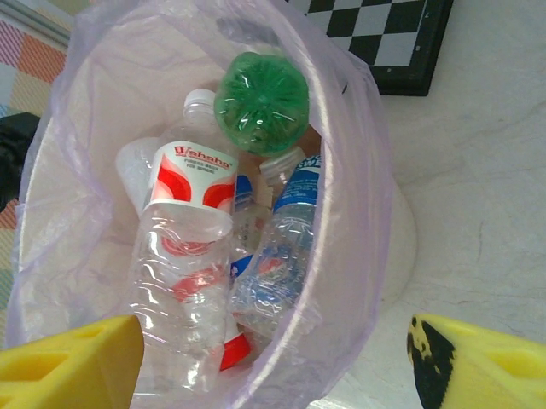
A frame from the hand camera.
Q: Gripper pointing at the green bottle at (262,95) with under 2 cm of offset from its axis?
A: nope
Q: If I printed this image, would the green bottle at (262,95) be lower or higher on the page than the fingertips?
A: higher
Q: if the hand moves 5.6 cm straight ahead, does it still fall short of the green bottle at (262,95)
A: yep
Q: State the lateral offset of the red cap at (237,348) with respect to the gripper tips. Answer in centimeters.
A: left: 2.7 cm
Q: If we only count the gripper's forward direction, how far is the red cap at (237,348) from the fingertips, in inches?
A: 4.7 in
